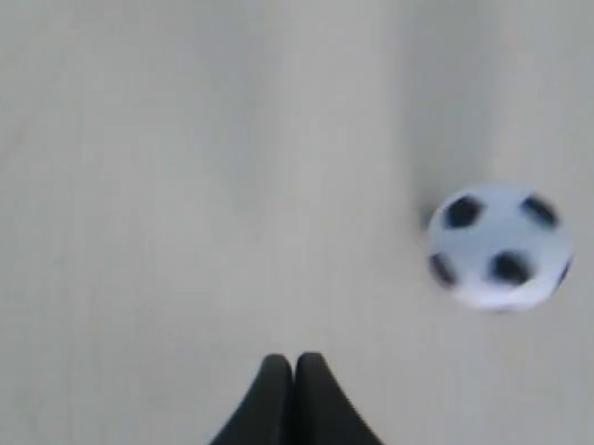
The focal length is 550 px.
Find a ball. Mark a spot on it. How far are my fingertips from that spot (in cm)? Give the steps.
Where the fingertips would meet: at (296, 393), depth ≈ 12.0 cm
Ball: at (501, 247), depth ≈ 16.4 cm
Ahead = object depth - fingertip depth = 16.4 - 12.0 = 4.4 cm
Right of the fingertips ≈ 6.0 cm
Down from the fingertips ≈ -3.2 cm
Straight-line distance = √(ahead² + right² + down²) = √(4.4² + 6.0² + (-3.2)²) = 8.1 cm
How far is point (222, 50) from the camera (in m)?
0.133
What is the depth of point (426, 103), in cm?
15.6
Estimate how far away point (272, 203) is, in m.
0.141
